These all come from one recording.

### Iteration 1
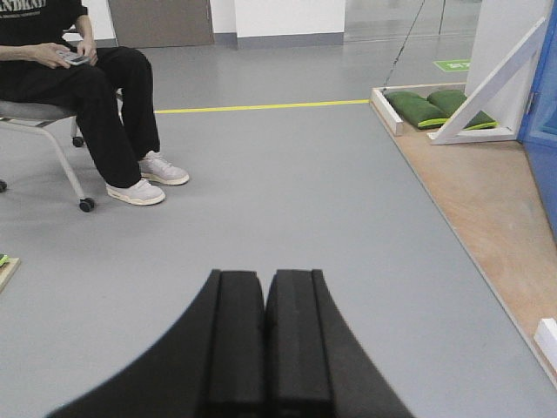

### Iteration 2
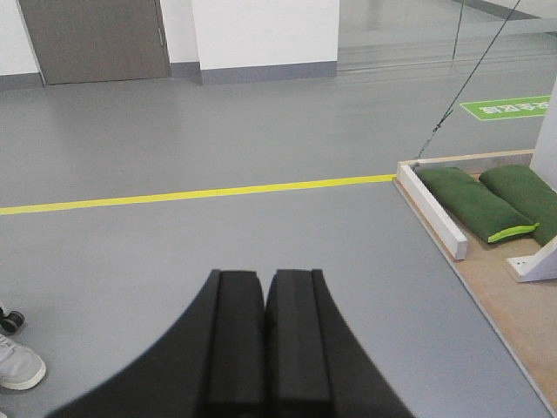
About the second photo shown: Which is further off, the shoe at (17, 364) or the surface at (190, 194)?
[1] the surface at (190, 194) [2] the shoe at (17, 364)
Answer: [1] the surface at (190, 194)
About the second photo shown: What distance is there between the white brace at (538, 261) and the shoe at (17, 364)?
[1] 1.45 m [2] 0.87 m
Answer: [1] 1.45 m
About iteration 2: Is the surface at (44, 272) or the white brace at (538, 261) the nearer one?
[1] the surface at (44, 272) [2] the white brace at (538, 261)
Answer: [2] the white brace at (538, 261)
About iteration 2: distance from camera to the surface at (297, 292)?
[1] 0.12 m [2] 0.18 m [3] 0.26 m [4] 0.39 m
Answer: [1] 0.12 m
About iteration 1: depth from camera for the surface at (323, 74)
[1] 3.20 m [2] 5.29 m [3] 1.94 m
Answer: [1] 3.20 m
